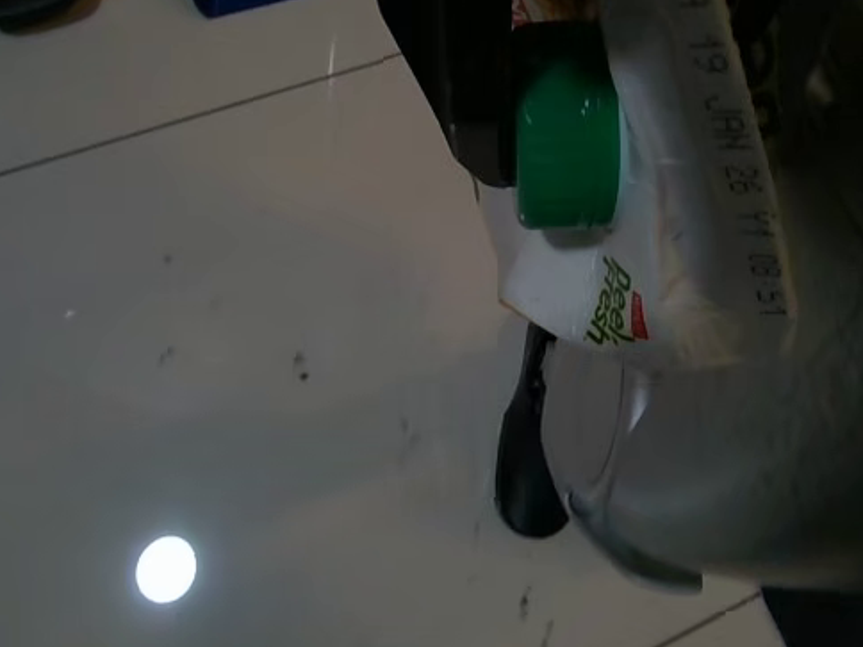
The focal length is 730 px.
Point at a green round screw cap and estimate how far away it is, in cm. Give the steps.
Pixel: (571, 106)
Edges: (568, 59), (568, 227)
Apparent size = 227 - 59 = 168 px
Real size ~ 2.0 cm
Depth = focal length * real size / apparent size = 730 * 2.0 / 168 = 8.7 cm
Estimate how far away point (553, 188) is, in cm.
8.5
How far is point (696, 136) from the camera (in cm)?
7.4
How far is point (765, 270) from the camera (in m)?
0.08
